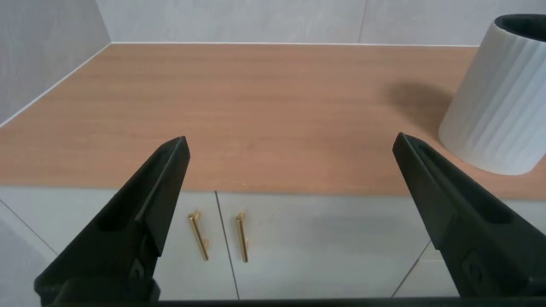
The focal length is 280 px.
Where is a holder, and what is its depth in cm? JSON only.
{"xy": [503, 94], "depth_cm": 38.8}
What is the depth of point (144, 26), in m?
0.863
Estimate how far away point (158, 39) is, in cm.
89.5
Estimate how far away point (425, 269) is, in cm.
64.4
